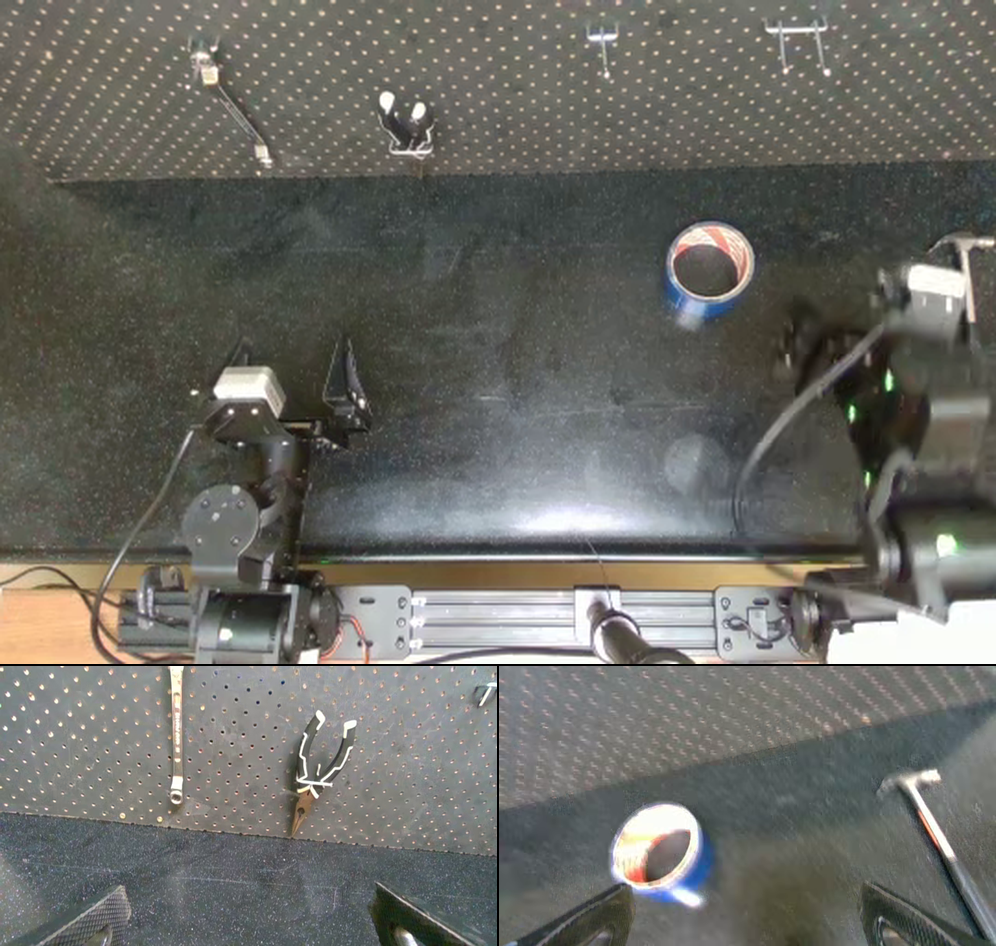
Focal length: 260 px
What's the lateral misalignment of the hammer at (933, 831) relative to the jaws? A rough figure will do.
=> 183 millimetres to the right
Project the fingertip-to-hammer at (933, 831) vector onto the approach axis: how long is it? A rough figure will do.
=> About 140 millimetres
